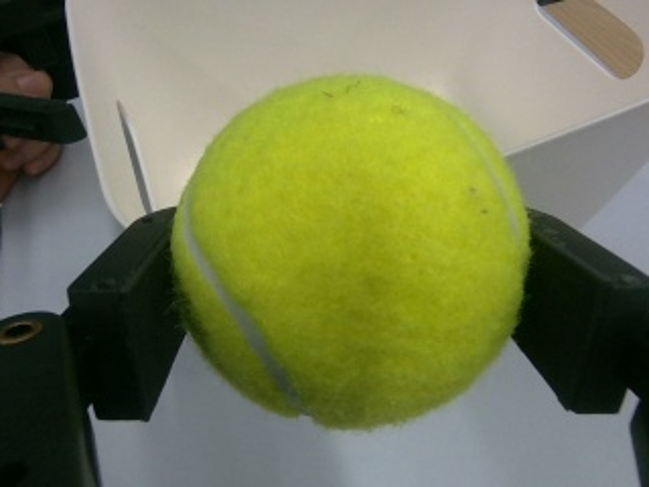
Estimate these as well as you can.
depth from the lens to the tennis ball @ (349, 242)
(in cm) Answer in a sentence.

Along the camera's viewing axis, the tennis ball @ (349, 242) is 6.8 centimeters out.

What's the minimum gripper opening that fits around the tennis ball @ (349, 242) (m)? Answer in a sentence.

The real width of the tennis ball @ (349, 242) is roughly 0.064 meters.

